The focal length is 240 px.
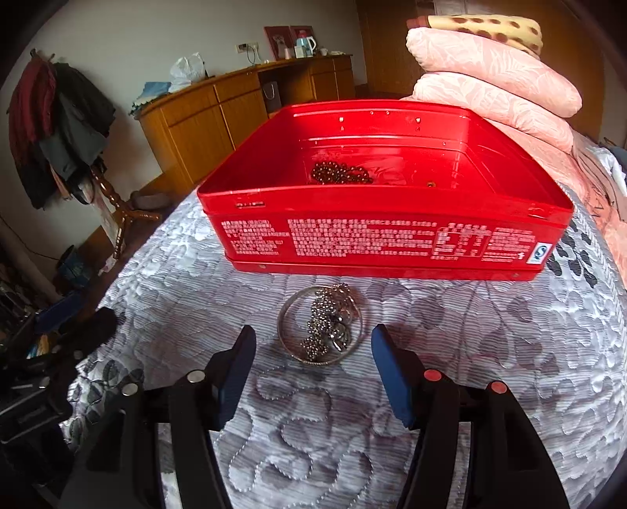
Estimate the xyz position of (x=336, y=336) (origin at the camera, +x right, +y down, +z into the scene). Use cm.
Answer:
(1.3, 3.9, 13.1)

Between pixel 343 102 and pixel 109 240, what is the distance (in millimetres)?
1657

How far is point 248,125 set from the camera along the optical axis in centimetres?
145.6

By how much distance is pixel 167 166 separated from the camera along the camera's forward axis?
4.432 feet

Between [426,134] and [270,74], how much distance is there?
1.915 m

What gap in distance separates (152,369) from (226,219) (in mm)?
117

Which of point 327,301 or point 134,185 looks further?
point 134,185

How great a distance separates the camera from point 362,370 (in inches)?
4.65

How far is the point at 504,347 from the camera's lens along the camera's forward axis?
106 millimetres

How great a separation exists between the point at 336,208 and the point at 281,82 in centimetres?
220.7

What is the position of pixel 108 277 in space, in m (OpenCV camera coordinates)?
(-1.217, 0.060, 1.045)

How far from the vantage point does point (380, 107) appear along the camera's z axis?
0.251 metres

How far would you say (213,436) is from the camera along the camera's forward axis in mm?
100

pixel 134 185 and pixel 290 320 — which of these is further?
pixel 134 185

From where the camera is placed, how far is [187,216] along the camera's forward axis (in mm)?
246

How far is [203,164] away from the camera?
52.45 inches

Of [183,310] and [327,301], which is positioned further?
[183,310]

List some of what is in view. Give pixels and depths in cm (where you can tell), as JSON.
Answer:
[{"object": "dark bead bracelet", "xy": [339, 174]}, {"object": "grey leaf-patterned quilt", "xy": [490, 352], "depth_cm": 10.8}, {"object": "red open tin box", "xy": [386, 231], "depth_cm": 12.3}]
